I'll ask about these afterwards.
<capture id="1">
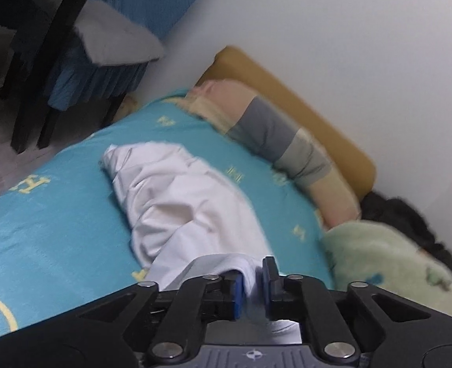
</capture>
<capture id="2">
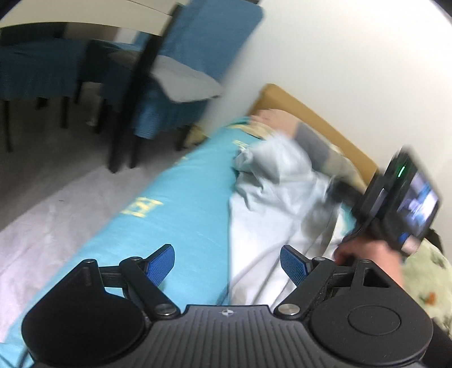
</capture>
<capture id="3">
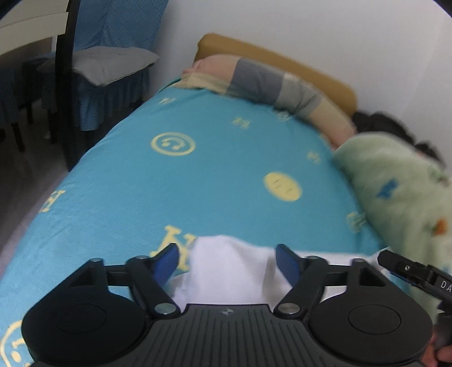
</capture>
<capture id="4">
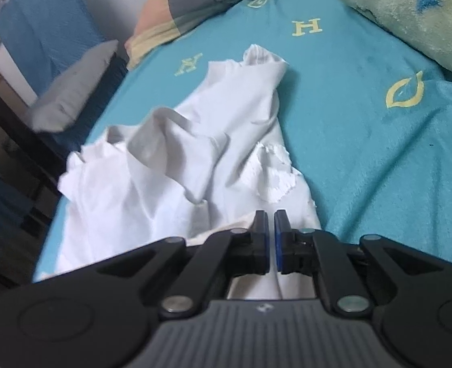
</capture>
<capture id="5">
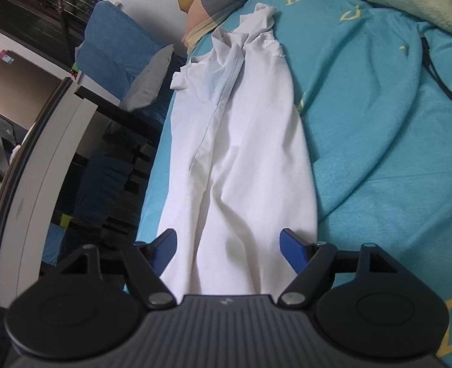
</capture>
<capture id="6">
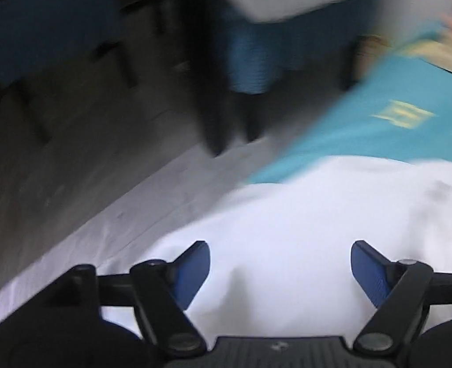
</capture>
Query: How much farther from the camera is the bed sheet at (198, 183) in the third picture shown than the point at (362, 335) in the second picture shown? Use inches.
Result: 10.9
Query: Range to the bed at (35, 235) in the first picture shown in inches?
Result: 11.3
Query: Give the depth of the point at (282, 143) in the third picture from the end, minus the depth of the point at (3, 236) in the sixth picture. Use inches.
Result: -21.6
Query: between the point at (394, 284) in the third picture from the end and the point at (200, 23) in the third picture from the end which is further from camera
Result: point at (200, 23) in the third picture from the end
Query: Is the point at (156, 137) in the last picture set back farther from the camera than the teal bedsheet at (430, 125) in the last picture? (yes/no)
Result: Yes
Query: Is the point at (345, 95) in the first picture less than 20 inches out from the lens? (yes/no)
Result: No
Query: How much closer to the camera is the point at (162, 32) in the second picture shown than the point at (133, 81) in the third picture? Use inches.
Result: 11.3
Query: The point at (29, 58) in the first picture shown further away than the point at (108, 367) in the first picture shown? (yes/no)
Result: Yes
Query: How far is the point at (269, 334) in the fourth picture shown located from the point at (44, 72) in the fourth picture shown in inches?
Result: 60.8
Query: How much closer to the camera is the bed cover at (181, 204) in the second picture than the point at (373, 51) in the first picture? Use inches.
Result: 27.8
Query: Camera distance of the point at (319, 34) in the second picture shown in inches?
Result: 33.6
